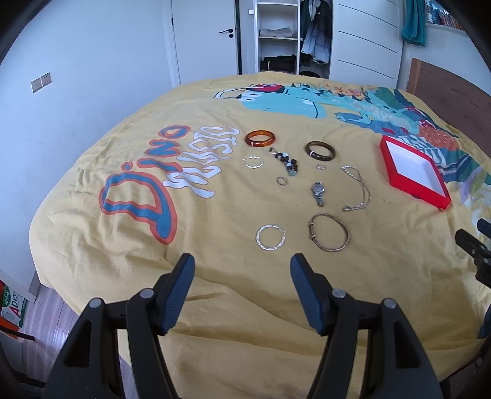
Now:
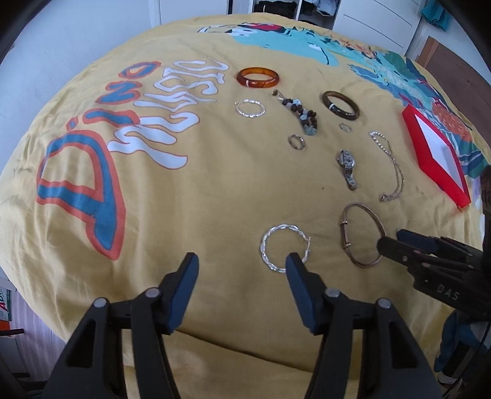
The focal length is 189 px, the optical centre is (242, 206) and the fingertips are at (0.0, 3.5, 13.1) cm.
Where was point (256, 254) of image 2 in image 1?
[253, 240]
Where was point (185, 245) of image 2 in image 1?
[213, 236]
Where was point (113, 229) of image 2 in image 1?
[169, 227]
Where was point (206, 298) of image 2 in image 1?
[225, 260]
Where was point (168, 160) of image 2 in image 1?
[203, 193]
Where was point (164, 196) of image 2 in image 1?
[202, 211]
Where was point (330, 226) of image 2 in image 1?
[302, 226]
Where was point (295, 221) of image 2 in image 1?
[278, 223]
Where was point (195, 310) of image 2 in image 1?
[218, 267]
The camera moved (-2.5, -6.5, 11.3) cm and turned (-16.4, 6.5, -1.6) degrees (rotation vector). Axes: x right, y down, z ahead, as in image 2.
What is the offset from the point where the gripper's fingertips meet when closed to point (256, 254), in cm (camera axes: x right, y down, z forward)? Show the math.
In image 1: (253, 240)
Lens distortion: small
With the camera's turn undone = (253, 240) rotated by (16.4, -6.5, 1.6) degrees = (231, 185)
Shift in y = 185 - 254 = -69 px
Pixels from centre = 185 - 206 = -21 px
Depth = (focal length × move down - pixels from centre × move ahead) / shift = (189 × (-6.5) - (-21) × 11.3) / (-69) = (-1228.5 - (-237.3)) / (-69) = -991.2 / (-69) = 14.4 cm
Right of the camera = (x - centre x) × depth / focal length = (256 - 242) × 14.4 / 189 = 1.1 cm
Down from the camera = (y - centre y) × depth / focal length = (254 - 206) × 14.4 / 189 = 3.7 cm
Offset = (right, down, depth) - fingertips = (1.1, 3.7, 14.4) - (0.0, 3.5, 13.1) = (1.1, 0.2, 1.3) cm
Between the fingers? maybe
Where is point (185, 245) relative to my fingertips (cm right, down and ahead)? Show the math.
In image 1: (213, 236)
Lens distortion: small
With the camera's turn undone = (213, 236) rotated by (16.4, -6.5, 1.6) degrees = (190, 180)
Shift in y = 180 - 245 = -65 px
Pixels from centre = 180 - 206 = -26 px
Depth = (focal length × move down - pixels from centre × move ahead) / shift = (189 × (-6.5) - (-26) × 11.3) / (-65) = (-1228.5 - (-293.8)) / (-65) = -934.7 / (-65) = 14.4 cm
Right of the camera ≈ -4.6 cm
Down from the camera ≈ 3.1 cm
Offset = (right, down, depth) - fingertips = (-4.6, 3.1, 14.4) - (0.0, 3.5, 13.1) = (-4.6, -0.4, 1.3) cm
Between the fingers? maybe
